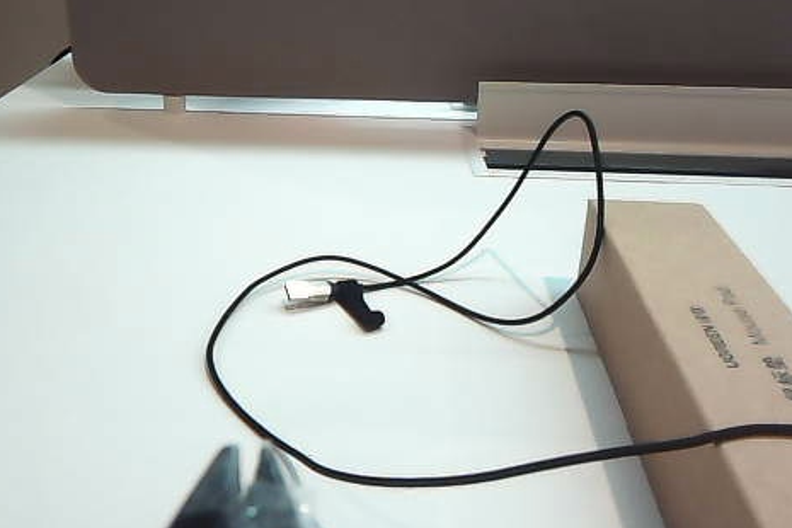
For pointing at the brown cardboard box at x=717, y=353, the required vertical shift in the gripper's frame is down.
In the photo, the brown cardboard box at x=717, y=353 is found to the right of the gripper.
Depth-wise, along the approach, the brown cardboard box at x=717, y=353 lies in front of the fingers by 18 centimeters.
